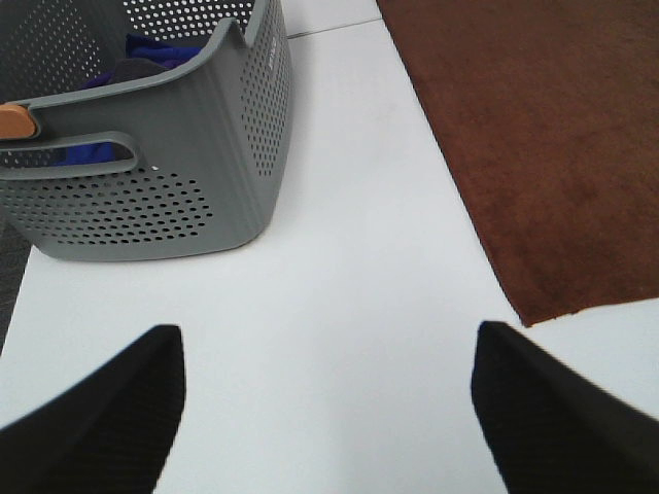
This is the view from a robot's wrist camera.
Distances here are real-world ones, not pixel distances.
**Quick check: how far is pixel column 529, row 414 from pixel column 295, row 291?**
~34.2 centimetres

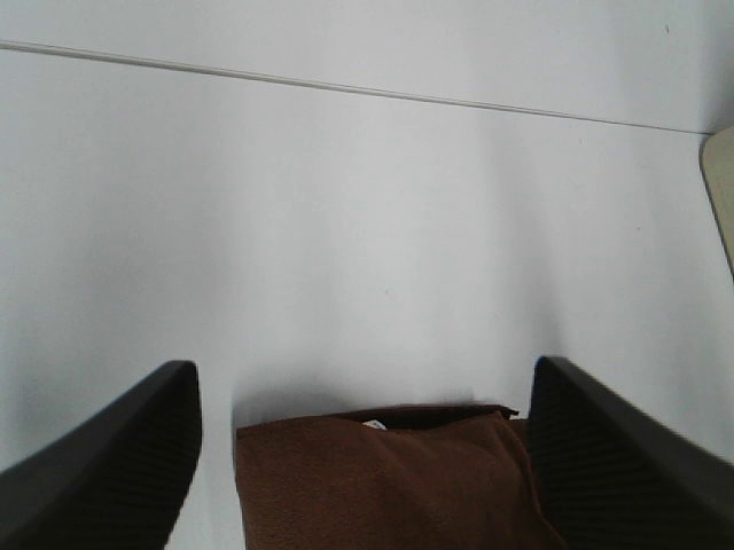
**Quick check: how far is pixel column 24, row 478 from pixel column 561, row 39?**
~45.7 centimetres

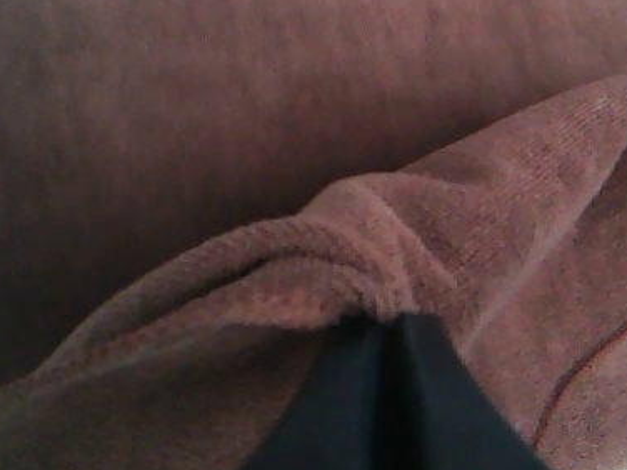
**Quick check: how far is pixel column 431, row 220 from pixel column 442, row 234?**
~0.4 centimetres

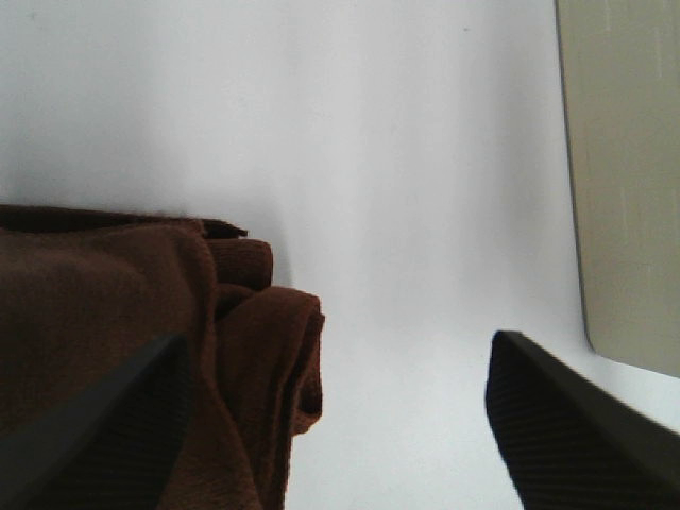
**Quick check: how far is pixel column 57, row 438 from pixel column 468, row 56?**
~29.9 centimetres

